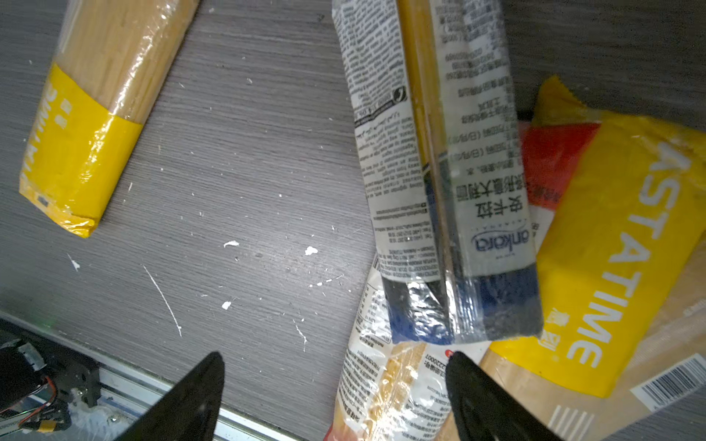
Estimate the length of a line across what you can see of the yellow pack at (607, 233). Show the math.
Actual size ≈ 13.8 cm
Edge pixels: (578, 391), (630, 116)
Apparent size = √((630 − 578)² + (391 − 116)²) = 280 px
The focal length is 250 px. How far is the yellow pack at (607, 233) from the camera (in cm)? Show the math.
Depth = focal length × actual size / apparent size = 250 × 13.8 / 280 = 12.3 cm
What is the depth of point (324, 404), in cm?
23.8
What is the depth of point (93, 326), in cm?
29.1
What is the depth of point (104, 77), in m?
0.184
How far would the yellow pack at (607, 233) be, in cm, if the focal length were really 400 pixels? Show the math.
Depth = focal length × actual size / apparent size = 400 × 13.8 / 280 = 19.7 cm
